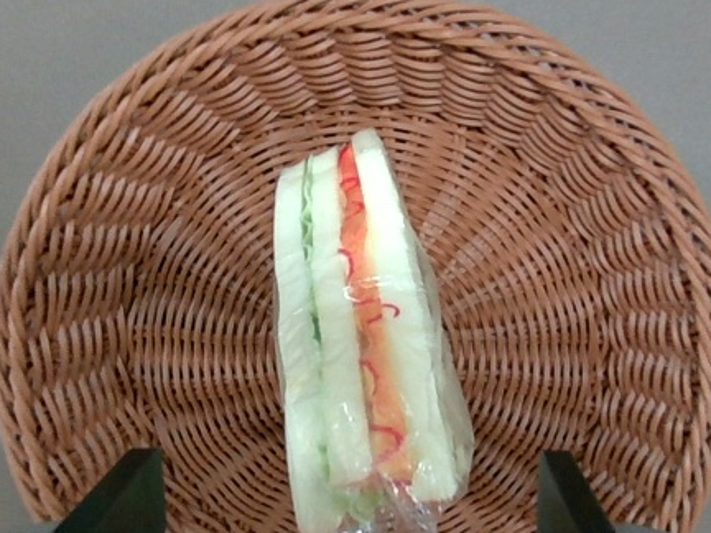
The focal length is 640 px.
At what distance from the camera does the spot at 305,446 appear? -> 18.8 cm
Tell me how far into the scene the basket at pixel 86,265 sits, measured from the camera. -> 27.6 cm
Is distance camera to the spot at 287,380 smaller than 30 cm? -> Yes
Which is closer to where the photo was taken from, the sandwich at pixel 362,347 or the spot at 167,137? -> The sandwich at pixel 362,347
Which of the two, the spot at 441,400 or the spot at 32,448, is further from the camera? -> The spot at 32,448
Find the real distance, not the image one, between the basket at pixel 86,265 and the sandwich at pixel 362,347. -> 14.1 cm
